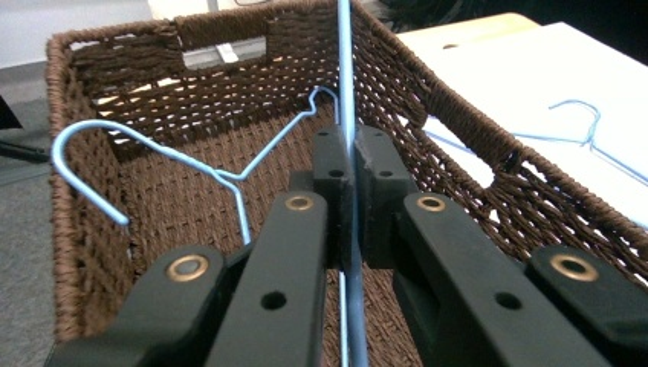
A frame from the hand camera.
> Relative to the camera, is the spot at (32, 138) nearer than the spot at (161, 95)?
Nope
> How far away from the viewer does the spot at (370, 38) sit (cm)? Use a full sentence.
Relative to the camera, the spot at (370, 38) sits at a depth of 31.7 centimetres.
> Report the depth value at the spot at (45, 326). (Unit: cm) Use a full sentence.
The z-distance from the camera to the spot at (45, 326) is 81.5 centimetres.
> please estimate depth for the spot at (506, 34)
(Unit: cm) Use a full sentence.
The spot at (506, 34) appears at a camera distance of 63.0 centimetres.
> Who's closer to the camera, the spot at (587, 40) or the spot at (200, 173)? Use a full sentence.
Comparing how far the spot at (587, 40) and the spot at (200, 173) are from the camera, the nearer is the spot at (200, 173).
